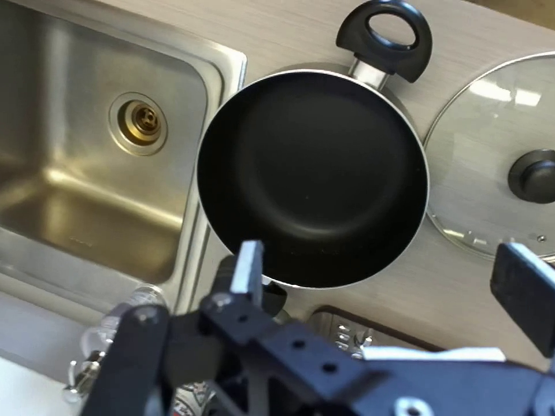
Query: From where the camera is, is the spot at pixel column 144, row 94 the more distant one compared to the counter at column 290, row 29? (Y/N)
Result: Y
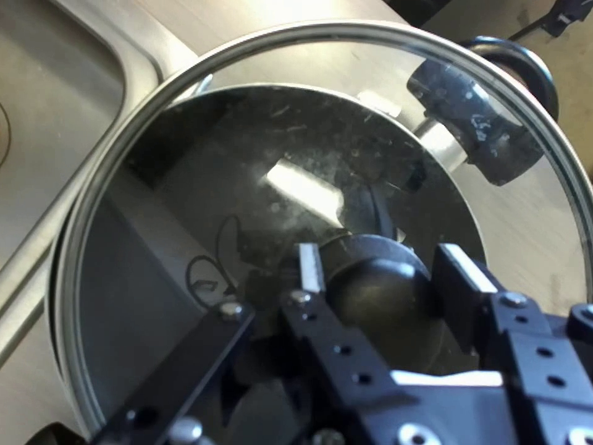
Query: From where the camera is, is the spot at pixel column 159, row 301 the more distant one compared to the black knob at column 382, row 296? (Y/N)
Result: Y
